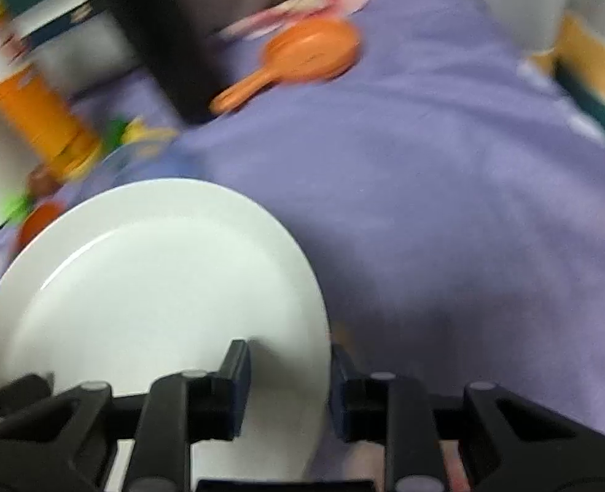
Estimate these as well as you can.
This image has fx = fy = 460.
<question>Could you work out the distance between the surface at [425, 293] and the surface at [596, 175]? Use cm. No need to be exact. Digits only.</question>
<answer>14</answer>
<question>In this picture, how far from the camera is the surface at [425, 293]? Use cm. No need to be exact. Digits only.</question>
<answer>24</answer>
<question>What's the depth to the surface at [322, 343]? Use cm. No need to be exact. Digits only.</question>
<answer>14</answer>
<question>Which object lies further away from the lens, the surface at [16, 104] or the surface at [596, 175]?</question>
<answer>surface at [16, 104]</answer>
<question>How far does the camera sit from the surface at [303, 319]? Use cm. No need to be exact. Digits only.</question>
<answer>16</answer>
